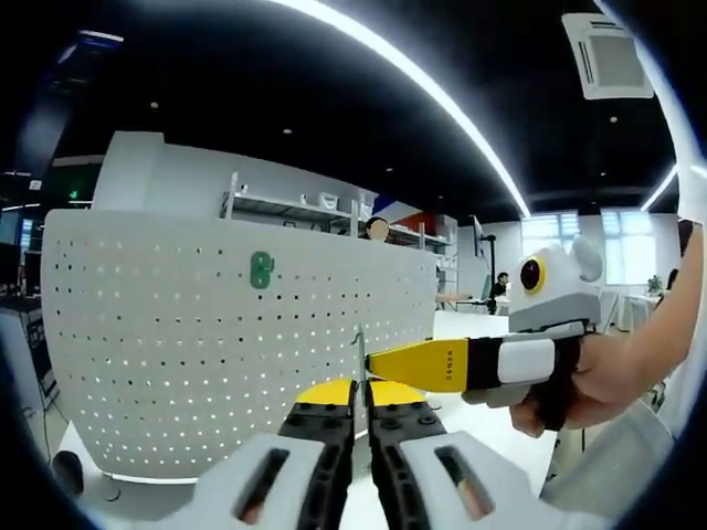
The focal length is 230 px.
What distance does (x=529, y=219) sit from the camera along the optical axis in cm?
458.9

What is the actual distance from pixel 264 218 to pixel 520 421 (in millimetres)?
2921

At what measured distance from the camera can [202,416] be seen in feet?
0.66

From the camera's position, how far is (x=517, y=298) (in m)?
0.15

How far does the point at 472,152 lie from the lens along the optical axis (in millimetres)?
2770

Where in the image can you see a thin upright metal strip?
(361, 362)

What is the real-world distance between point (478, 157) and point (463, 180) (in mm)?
712

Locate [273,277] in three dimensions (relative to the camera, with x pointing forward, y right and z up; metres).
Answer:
(0.276, -0.103, -0.010)

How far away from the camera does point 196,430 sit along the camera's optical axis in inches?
7.47

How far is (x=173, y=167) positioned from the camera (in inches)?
74.93

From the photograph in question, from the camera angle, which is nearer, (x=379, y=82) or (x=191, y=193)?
(x=379, y=82)

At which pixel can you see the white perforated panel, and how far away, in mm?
(220, 353), 228 mm

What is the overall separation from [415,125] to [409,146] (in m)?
0.44

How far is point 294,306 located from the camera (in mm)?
295

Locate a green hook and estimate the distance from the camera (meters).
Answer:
(261, 268), 0.266 meters

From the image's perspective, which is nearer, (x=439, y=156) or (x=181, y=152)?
(x=181, y=152)

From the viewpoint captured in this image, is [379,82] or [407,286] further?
[379,82]

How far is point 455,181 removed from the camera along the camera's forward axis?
3627 mm

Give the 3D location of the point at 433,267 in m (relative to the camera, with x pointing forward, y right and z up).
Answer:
(0.521, 0.178, 0.004)

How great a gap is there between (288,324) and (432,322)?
1.169ft
